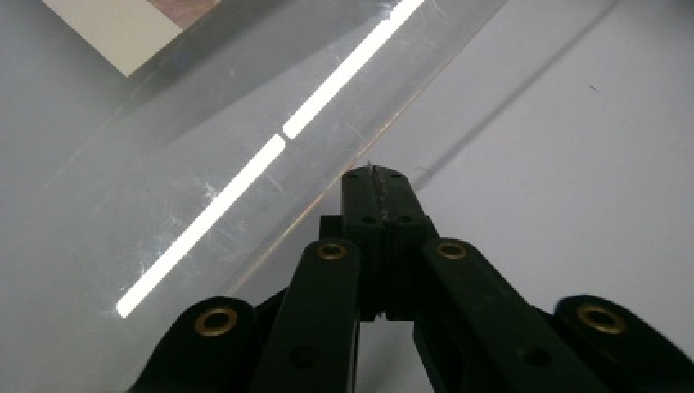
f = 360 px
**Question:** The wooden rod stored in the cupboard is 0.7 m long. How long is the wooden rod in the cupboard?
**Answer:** The wooden rod is 0.7 m long.

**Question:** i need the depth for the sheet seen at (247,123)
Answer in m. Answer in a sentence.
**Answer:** Along the camera's viewing axis, the sheet seen at (247,123) is 0.133 metres out.

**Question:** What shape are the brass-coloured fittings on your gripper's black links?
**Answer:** They are round rings with a hole in the middle.

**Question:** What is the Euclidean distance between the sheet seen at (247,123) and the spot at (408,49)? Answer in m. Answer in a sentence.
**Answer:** The real-world distance between the sheet seen at (247,123) and the spot at (408,49) is approximately 0.080 metres.

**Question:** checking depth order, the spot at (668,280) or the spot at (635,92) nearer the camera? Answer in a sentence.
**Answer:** Measured from the camera, the closer of the spot at (668,280) and the spot at (635,92) is the spot at (668,280).

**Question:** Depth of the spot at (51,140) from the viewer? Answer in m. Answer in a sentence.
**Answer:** The spot at (51,140) has a depth from the camera of 0.121 metres.

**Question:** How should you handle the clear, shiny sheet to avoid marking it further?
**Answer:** Lift it gently by its edges and avoid dragging anything hard across its surface.

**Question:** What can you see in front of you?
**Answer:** Black gripper, clear sheet with bright reflections, pale surface, corner of a cream-and-brown item

